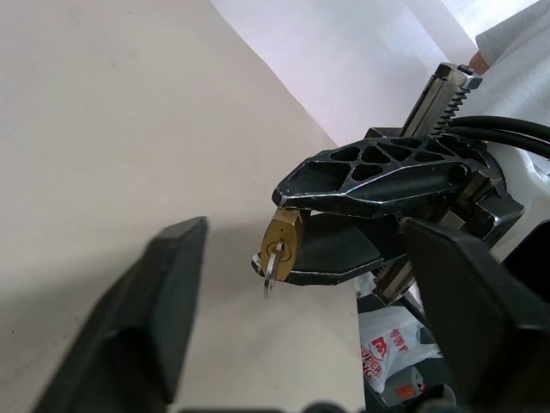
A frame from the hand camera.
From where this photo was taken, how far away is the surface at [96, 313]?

I'd say 7 cm.

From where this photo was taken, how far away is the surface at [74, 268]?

I'd say 17 cm.

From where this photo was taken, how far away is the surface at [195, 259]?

I'd say 9 cm.

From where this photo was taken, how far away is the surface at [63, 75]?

I'd say 23 cm.

